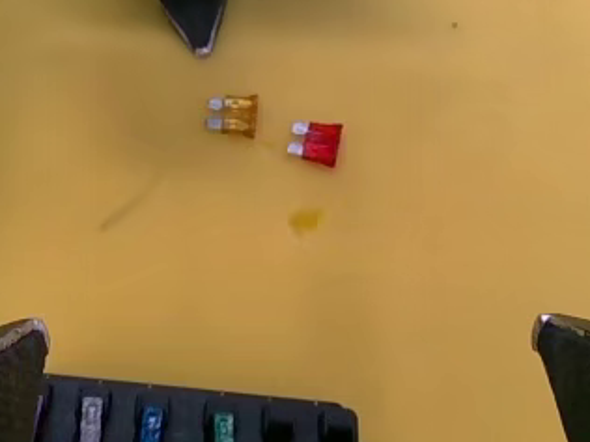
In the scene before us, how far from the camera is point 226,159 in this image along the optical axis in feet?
0.845

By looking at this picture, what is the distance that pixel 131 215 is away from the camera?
0.785 ft

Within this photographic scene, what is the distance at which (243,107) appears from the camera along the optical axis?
0.267 metres

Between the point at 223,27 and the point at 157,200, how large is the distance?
0.086m

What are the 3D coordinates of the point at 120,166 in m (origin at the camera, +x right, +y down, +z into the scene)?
(-0.060, -0.018, 0.249)

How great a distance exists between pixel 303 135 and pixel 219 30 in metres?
0.059

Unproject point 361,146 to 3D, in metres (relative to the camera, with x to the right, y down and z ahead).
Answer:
(0.023, -0.026, 0.270)

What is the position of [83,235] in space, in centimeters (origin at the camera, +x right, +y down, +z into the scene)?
(-6.9, 0.5, 23.3)

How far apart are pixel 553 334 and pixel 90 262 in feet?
0.525

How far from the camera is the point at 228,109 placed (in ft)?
0.872

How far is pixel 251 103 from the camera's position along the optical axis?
0.268 meters

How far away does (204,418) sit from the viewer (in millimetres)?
178

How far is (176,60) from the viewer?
0.279 meters

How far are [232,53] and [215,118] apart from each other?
3.4cm

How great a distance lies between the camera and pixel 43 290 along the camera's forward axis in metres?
0.220

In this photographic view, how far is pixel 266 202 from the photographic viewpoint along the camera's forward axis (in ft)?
0.821

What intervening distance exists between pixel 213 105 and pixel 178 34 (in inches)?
1.54
